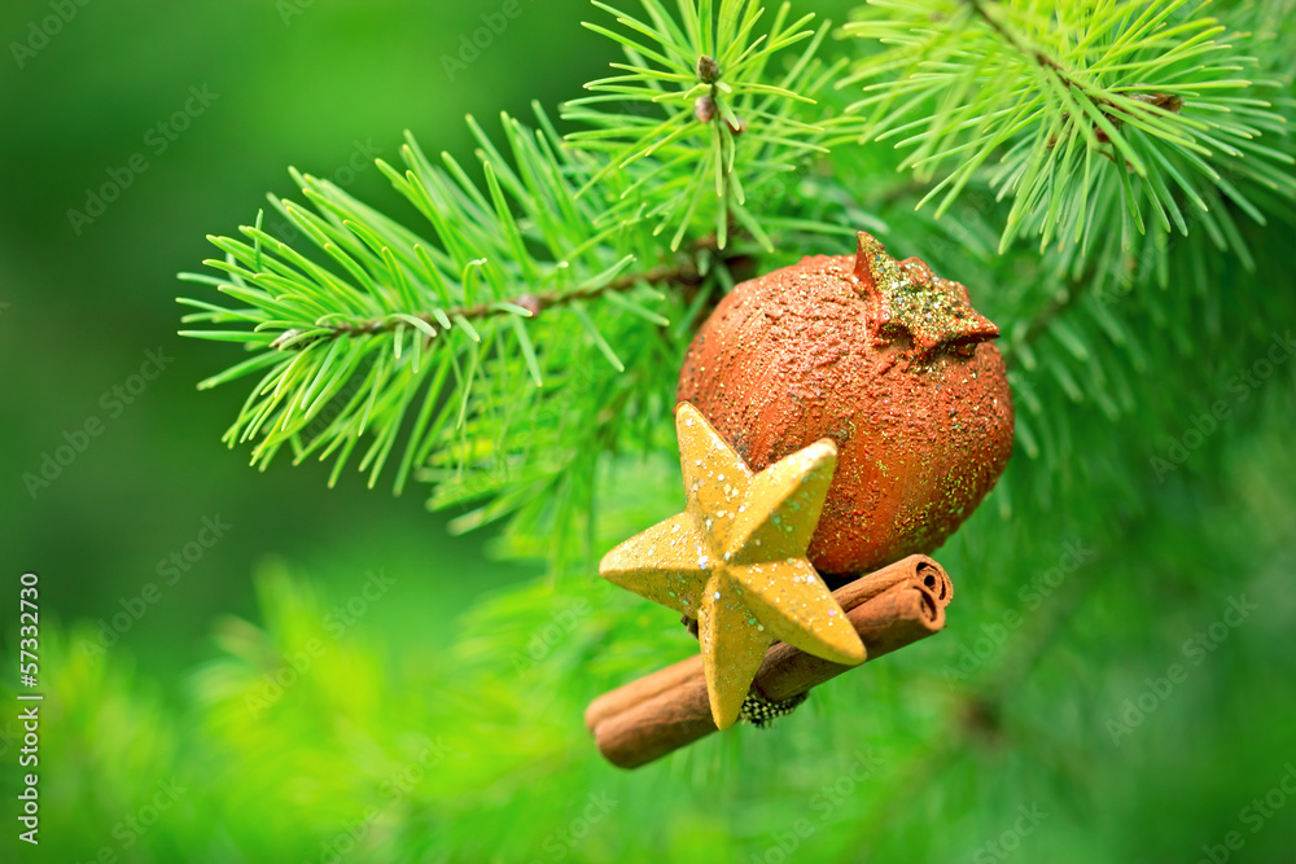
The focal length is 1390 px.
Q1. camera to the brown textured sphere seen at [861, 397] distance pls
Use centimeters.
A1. ~27.2 cm

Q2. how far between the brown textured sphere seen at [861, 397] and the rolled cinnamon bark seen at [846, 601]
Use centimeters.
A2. ~4.0 cm

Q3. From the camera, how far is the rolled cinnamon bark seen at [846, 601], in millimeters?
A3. ~269 mm

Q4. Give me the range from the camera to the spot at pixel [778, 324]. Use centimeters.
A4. ~27.9 cm

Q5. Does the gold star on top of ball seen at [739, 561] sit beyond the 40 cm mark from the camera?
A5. No

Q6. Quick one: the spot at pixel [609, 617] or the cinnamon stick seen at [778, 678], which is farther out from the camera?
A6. The spot at pixel [609, 617]

